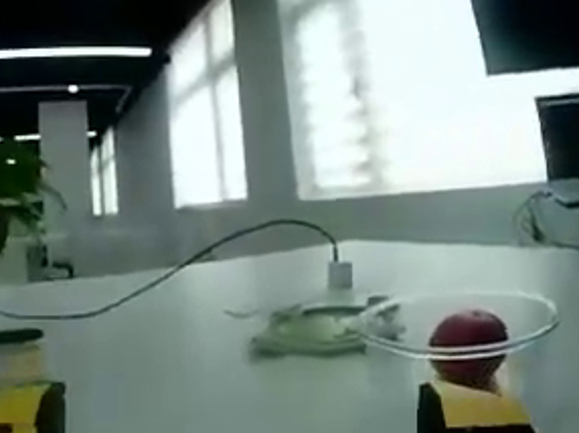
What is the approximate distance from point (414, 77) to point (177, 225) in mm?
3066

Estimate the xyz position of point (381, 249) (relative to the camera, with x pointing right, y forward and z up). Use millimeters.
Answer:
(264, 1202, -94)

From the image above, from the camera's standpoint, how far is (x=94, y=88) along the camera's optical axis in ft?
16.169

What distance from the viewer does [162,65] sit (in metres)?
4.363

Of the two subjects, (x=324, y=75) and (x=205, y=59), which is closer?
(x=324, y=75)

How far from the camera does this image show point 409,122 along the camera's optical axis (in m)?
1.800

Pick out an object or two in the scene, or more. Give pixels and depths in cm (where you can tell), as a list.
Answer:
- white charger (341,278): 73.9 cm
- green lid (308,334): 49.3 cm
- clear round container (525,324)
- red tomato (468,338)
- monitor (571,3): 81.7 cm

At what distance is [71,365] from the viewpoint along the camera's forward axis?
0.408m

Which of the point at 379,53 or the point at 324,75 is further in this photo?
the point at 324,75

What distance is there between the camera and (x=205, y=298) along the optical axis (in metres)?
0.756

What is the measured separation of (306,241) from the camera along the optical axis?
246.8 centimetres

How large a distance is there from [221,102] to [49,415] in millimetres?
3386

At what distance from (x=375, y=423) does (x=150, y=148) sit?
4.980 m

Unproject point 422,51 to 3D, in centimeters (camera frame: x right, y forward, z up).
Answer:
(58.5, 168.7, 69.9)

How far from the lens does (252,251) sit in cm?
298.0

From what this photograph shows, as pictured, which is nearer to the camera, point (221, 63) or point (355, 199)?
point (355, 199)

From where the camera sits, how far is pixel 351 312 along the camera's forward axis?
0.571 m

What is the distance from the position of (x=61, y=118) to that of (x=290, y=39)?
379.6 centimetres
